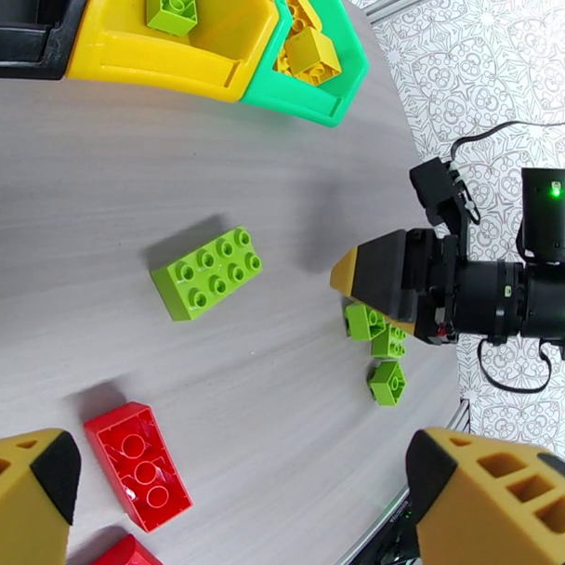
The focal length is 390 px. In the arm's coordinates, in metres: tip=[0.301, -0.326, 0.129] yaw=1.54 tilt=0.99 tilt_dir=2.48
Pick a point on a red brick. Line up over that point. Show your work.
Red brick: pixel (137, 465)
Going straight down, the gripper lands at: (75, 416)
Error right in the image ≈ 0.025 m
Error up in the image ≈ -0.022 m
Image right, in the arm's axes = (cos(yaw), sin(yaw)) = (cos(1.54), sin(1.54)) = (0.031, 1.000)
Image up, in the arm's axes = (-sin(yaw), cos(yaw)) = (-1.000, 0.031)
Move = error right · image right + error up · image up = 0.025 · (0.031, 1.000) + (-0.022) · (-1.000, 0.031) = (0.023, 0.024) m
Goal = tip + move = (0.301, -0.326) + (0.023, 0.024) = (0.324, -0.302) m
Length of the move = √(0.023² + 0.024²) = 0.033 m
Lined up before moving (within 0.02 m)? 0.033 ≥ 0.02, so no
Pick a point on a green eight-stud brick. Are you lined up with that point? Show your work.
Green eight-stud brick: pixel (207, 272)
Going straight down, the gripper lands at: (75, 416)
Error right in the image ≈ 0.065 m
Error up in the image ≈ 0.081 m
Image right, in the arm's axes = (cos(yaw), sin(yaw)) = (cos(1.54), sin(1.54)) = (0.031, 1.000)
Image up, in the arm's axes = (-sin(yaw), cos(yaw)) = (-1.000, 0.031)
Move = error right · image right + error up · image up = 0.065 · (0.031, 1.000) + 0.081 · (-1.000, 0.031) = (-0.079, 0.068) m
Goal = tip + move = (0.301, -0.326) + (-0.079, 0.068) = (0.222, -0.258) m
Length of the move = √((-0.079)² + 0.068²) = 0.104 m
Lined up (within 0.02 m)? 0.104 ≥ 0.02, so no
